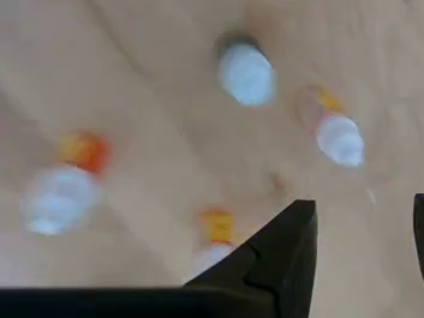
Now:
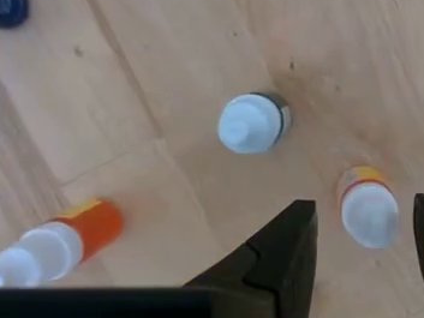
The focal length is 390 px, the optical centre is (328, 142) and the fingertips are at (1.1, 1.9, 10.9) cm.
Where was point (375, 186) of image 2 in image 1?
[344, 119]
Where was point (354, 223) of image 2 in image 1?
[332, 149]
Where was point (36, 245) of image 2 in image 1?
[68, 190]
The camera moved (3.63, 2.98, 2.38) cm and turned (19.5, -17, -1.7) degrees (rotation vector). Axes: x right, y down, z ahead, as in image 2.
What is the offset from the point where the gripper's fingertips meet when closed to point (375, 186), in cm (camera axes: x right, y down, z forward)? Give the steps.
Match in image 1: (344, 119)
Lens distortion: small
With the camera's turn undone = (344, 119) rotated by (-19.5, 17, 1.7) degrees = (468, 261)
Parallax in x = 468 − 375 = 93 px
Pixels from centre = 468 − 328 = 140 px
Depth = (focal length × move right − pixels from centre × move ahead) / parallax = (390 × 3.63 − 140 × 2.38) / 93 = (1415.7 − 333.2) / 93 = 1082.5 / 93 = 11.6 cm
Right of the camera = (x − centre x) × depth / focal length = (375 − 328) × 11.6 / 390 = 1.4 cm
Down from the camera = (y − centre y) × depth / focal length = (186 − 142) × 11.6 / 390 = 1.3 cm
From the fingertips = (right, down, depth) − fingertips = (1.4, 1.3, 11.6) − (1.1, 1.9, 10.9) = (0.3, -0.6, 0.7) cm
Between the fingers? maybe
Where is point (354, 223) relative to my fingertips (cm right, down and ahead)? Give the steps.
Match in image 1: (332, 149)
Lens distortion: small
With the camera's turn undone = (332, 149) rotated by (-19.5, 17, 1.7) degrees = (455, 295)
Parallax in x = 455 − 354 = 101 px
Pixels from centre = 455 − 328 = 127 px
Depth = (focal length × move right − pixels from centre × move ahead) / parallax = (390 × 3.63 − 127 × 2.38) / 101 = (1415.7 − 302.26) / 101 = 1113.44 / 101 = 11.0 cm
Right of the camera = (x − centre x) × depth / focal length = (354 − 328) × 11.0 / 390 = 0.7 cm
Down from the camera = (y − centre y) × depth / focal length = (223 − 142) × 11.0 / 390 = 2.3 cm
From the fingertips = (right, down, depth) − fingertips = (0.7, 2.3, 11.0) − (1.1, 1.9, 10.9) = (-0.4, 0.4, 0.1) cm
Between the fingers? yes
